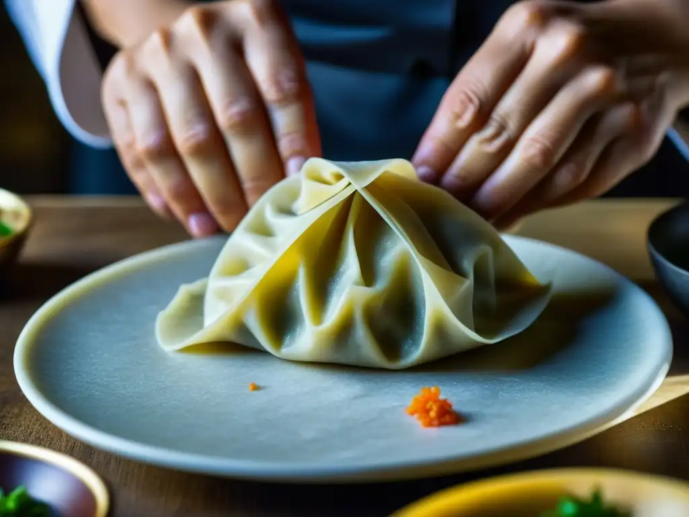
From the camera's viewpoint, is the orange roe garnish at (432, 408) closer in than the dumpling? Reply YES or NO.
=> YES.
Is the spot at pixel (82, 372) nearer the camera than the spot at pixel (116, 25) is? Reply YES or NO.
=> YES.
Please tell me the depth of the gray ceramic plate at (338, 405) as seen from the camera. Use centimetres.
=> 40.3 centimeters.
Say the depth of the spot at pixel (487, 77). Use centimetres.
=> 49.9 centimeters.
